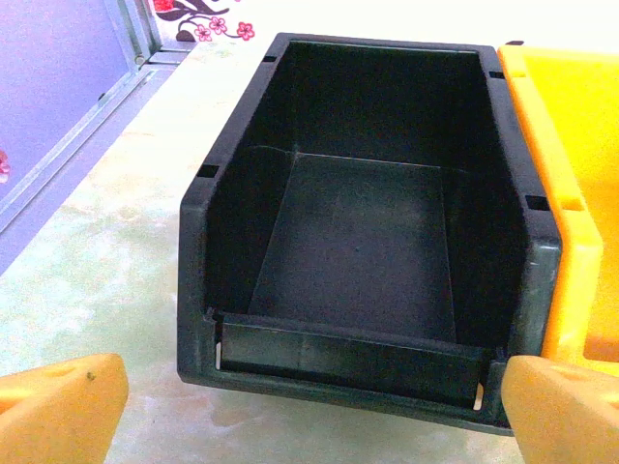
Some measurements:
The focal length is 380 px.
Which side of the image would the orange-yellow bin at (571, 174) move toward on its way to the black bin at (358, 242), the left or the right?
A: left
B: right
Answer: A
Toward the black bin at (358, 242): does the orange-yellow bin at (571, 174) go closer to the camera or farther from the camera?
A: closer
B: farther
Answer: B
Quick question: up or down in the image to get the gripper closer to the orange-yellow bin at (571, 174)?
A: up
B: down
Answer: A
